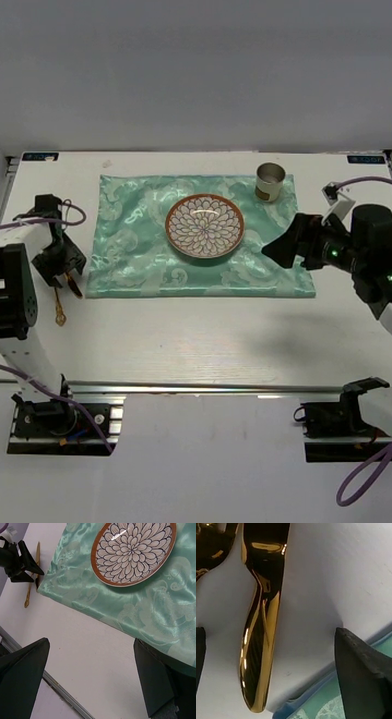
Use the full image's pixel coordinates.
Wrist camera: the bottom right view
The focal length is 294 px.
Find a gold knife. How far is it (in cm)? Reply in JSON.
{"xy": [267, 531], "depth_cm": 11.6}
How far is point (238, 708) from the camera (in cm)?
18.5
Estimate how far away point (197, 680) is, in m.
0.136
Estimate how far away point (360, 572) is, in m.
0.128
